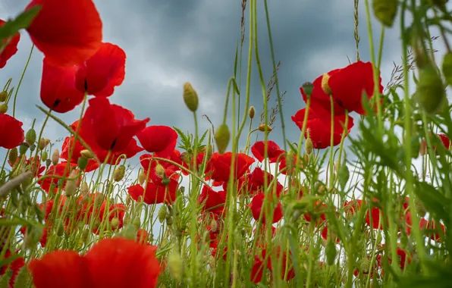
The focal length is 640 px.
How far is the green seed pod at (430, 89) away from the drooping poppy at (109, 126) (cm)? No need to be exact. Answer: roughly 32 centimeters
From where this photo was taken, how far away is the red poppy at (343, 89) (cm)? No need to be exact. Answer: roughly 52 centimeters
Can you see whether the green seed pod at (430, 89) or the drooping poppy at (109, 126) is farther from the camera? Answer: the drooping poppy
